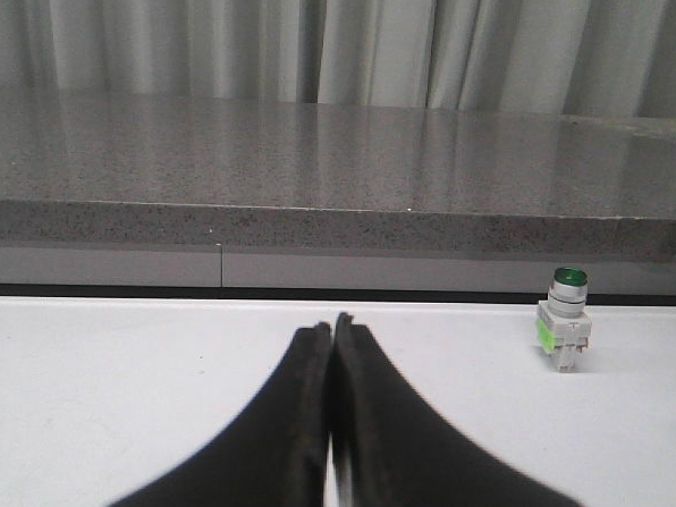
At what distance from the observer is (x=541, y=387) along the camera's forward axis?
1.451 ft

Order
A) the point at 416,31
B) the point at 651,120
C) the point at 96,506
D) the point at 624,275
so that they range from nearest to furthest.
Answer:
the point at 96,506 < the point at 624,275 < the point at 416,31 < the point at 651,120

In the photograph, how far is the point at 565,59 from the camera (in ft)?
3.645

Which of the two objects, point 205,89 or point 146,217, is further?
point 205,89

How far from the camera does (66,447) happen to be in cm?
35.6

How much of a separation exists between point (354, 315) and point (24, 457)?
28.2 cm

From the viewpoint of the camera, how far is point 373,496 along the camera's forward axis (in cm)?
6.6

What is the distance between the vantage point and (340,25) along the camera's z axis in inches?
40.53

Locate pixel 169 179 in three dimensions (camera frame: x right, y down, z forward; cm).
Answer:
(-17.1, -7.5, 56.0)

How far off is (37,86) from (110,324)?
0.806 m

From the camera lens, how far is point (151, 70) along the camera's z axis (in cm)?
104.2

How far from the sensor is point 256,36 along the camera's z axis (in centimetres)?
106.1

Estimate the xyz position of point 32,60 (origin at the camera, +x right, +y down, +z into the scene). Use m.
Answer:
(-0.586, -0.370, 1.056)

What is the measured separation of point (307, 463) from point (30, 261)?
1.711 ft

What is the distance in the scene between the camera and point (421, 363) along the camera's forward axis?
0.463 metres

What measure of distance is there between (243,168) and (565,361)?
37.8 cm

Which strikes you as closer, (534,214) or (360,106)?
(534,214)

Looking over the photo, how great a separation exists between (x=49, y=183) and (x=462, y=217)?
1.279ft

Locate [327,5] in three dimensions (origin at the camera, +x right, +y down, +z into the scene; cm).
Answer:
(-2.0, -45.6, 101.0)

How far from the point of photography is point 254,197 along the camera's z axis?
0.523m

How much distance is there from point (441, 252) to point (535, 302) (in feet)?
0.383

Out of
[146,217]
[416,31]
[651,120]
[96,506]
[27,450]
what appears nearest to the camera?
[96,506]
